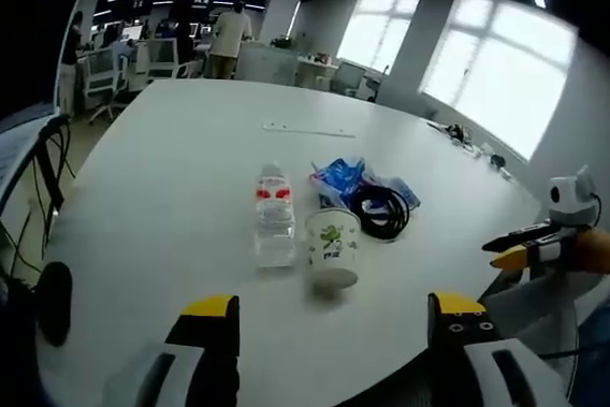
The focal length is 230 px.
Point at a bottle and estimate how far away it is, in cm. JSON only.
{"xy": [275, 227], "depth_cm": 25.6}
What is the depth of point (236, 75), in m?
1.390
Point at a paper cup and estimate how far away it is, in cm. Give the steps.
Position in the image: (332, 227)
Edges: (333, 208), (333, 288)
Size in the image = 288 - 208 = 80 px
Actual size ~ 9.6 cm
Distance = focal length * actual size / size in the image = 230 * 9.6 / 80 = 27.6 cm
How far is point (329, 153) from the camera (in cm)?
55.9
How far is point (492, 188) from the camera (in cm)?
85.9
